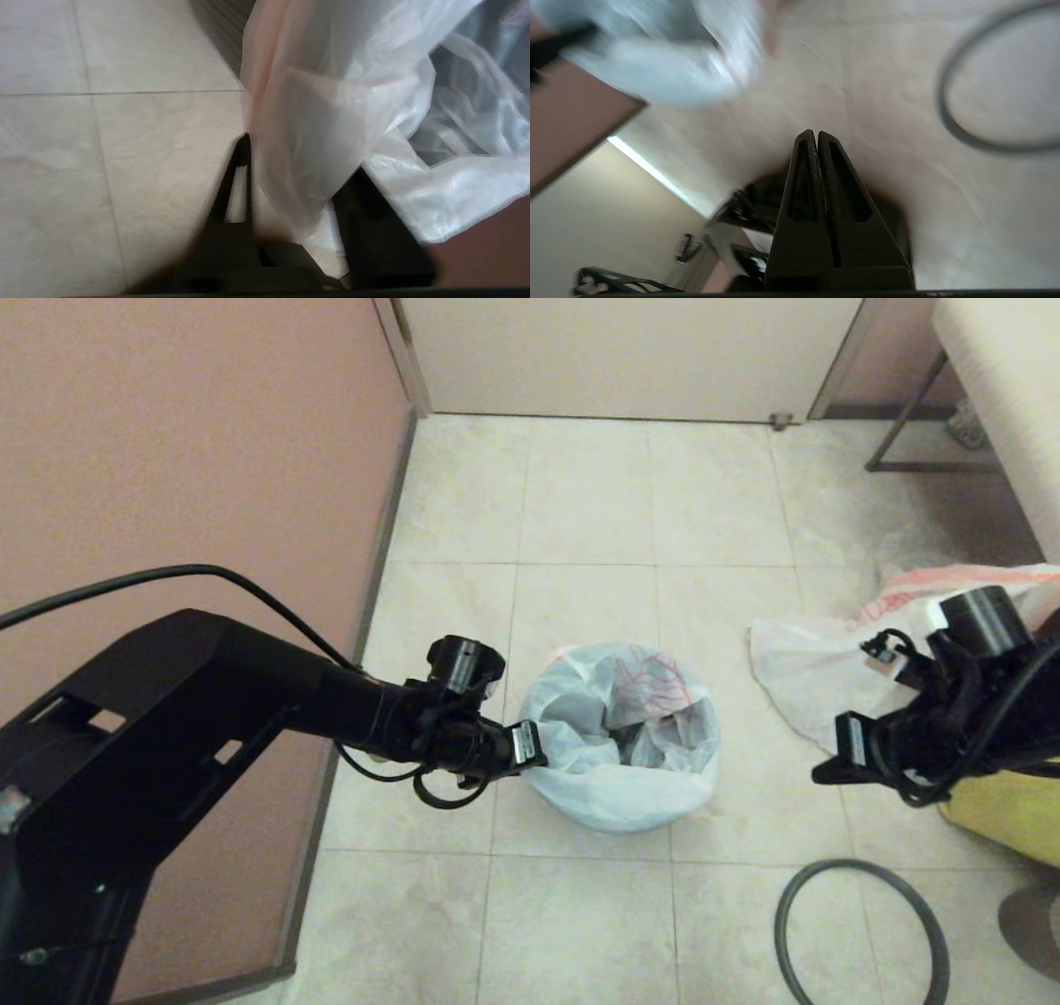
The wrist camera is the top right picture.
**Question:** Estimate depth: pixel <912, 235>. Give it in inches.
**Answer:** ~30.2in

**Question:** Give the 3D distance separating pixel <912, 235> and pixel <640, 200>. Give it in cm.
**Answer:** ~104.3cm

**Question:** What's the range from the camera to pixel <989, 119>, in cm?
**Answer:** ~45.1cm

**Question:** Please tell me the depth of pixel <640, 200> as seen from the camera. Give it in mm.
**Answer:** ~1118mm

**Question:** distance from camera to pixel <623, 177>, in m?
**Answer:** ~1.072m

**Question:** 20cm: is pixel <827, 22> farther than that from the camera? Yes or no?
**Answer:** yes

